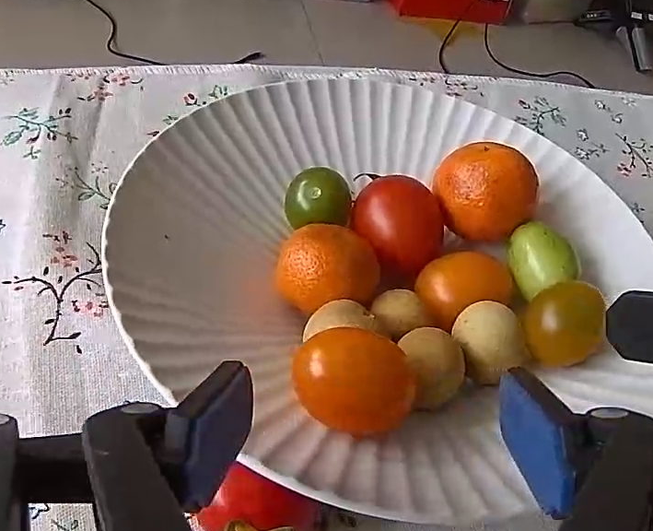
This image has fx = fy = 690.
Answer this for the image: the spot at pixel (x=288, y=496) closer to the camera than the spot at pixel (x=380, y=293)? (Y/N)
Y
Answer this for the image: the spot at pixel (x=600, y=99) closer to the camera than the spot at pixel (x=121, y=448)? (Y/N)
N
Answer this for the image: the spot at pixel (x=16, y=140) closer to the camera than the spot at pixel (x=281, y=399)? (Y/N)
N
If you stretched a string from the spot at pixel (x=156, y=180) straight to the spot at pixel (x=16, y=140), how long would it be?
0.103 m
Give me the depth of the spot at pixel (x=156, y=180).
0.246 m
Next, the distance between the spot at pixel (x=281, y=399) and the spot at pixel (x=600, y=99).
0.333 m
